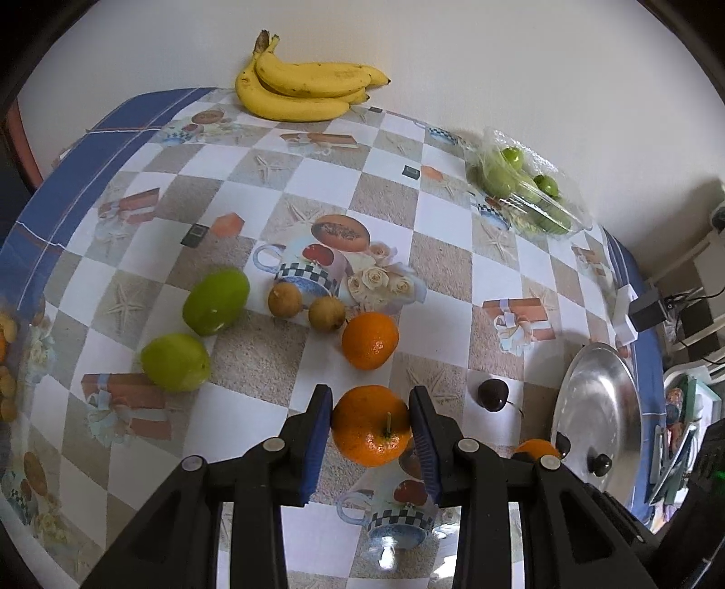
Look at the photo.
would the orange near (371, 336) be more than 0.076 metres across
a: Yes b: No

b

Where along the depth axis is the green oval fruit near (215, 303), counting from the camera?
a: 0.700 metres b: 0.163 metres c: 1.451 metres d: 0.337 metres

b

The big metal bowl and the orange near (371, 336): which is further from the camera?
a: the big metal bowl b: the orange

a

